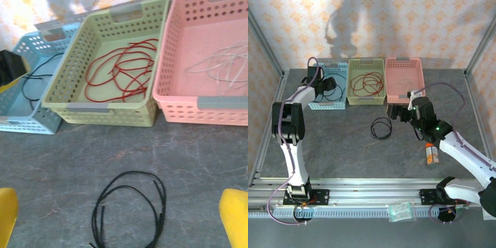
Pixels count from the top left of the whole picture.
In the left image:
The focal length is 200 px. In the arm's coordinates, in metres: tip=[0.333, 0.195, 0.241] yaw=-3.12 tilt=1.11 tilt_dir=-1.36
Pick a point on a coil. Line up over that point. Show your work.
Coil: pixel (137, 172)
Going straight down, the gripper lands at: (180, 240)
Error right in the image: about -0.051 m
Error up in the image: about 0.099 m
Image right, in the arm's axes = (cos(yaw), sin(yaw)) = (cos(-3.12), sin(-3.12)) = (-1.000, -0.022)
Image up, in the arm's axes = (-sin(yaw), cos(yaw)) = (0.022, -1.000)
Move = error right * image right + error up * image up = -0.051 * (-1.000, -0.022) + 0.099 * (0.022, -1.000) = (0.053, -0.098) m
New position = tip + move = (0.333, 0.195) + (0.053, -0.098) = (0.386, 0.097) m
Distance to move = sqrt(0.053^2 + (-0.098)^2) = 0.111 m
Lined up before the move (within 0.02 m)? 0.111 >= 0.02, so no
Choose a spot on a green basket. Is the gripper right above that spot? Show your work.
Green basket: pixel (105, 111)
Going straight down, the gripper lands at: (180, 240)
Error right in the image: about -0.076 m
Error up in the image: about 0.179 m
Image right, in the arm's axes = (cos(yaw), sin(yaw)) = (cos(-3.12), sin(-3.12)) = (-1.000, -0.022)
Image up, in the arm's axes = (-sin(yaw), cos(yaw)) = (0.022, -1.000)
Move = error right * image right + error up * image up = -0.076 * (-1.000, -0.022) + 0.179 * (0.022, -1.000) = (0.080, -0.177) m
New position = tip + move = (0.333, 0.195) + (0.080, -0.177) = (0.413, 0.018) m
Distance to move = sqrt(0.080^2 + (-0.177)^2) = 0.194 m
Lined up (within 0.02 m)? 0.194 >= 0.02, so no
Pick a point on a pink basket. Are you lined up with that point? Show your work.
Pink basket: pixel (232, 111)
Going straight down, the gripper lands at: (180, 240)
Error right in the image: about 0.104 m
Error up in the image: about 0.150 m
Image right, in the arm's axes = (cos(yaw), sin(yaw)) = (cos(-3.12), sin(-3.12)) = (-1.000, -0.022)
Image up, in the arm's axes = (-sin(yaw), cos(yaw)) = (0.022, -1.000)
Move = error right * image right + error up * image up = 0.104 * (-1.000, -0.022) + 0.150 * (0.022, -1.000) = (-0.101, -0.152) m
New position = tip + move = (0.333, 0.195) + (-0.101, -0.152) = (0.232, 0.043) m
Distance to move = sqrt((-0.101)^2 + (-0.152)^2) = 0.182 m
Lined up (within 0.02 m)? 0.182 >= 0.02, so no
